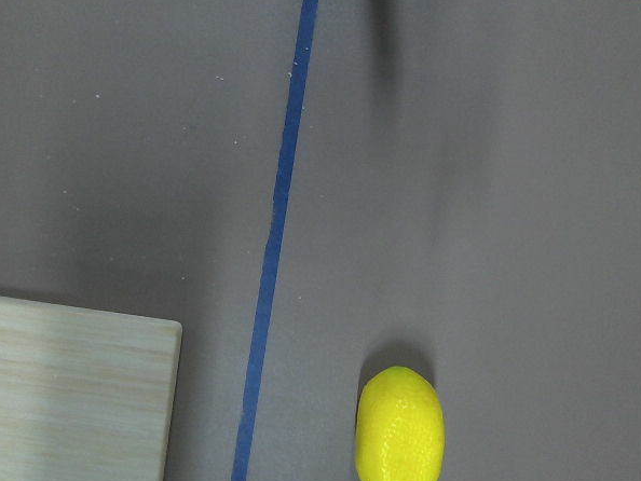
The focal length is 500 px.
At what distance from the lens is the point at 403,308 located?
1.087ft

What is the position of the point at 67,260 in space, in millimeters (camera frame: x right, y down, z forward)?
(-163, 13, 324)

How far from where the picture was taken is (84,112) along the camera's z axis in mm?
319

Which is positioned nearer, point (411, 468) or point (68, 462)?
point (411, 468)

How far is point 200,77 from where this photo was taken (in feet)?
1.049

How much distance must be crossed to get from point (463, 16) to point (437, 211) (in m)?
0.128

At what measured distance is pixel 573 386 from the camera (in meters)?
0.337

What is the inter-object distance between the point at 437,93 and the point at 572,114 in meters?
0.092

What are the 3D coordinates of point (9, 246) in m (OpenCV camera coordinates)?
(-0.199, 0.004, 0.322)

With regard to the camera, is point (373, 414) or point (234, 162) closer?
point (373, 414)

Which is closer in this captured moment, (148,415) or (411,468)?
(411,468)

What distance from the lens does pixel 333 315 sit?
330 mm

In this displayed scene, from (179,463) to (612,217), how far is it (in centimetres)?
33.2

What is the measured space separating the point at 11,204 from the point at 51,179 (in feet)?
0.099

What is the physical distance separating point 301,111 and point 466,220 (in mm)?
130

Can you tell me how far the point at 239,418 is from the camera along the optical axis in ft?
1.089

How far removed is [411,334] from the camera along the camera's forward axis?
1.089 ft

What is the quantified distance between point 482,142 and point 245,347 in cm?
20.7

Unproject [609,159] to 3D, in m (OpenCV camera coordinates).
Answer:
(0.193, -0.055, 0.330)

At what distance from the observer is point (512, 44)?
32.4cm

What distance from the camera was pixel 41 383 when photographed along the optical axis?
31.5cm
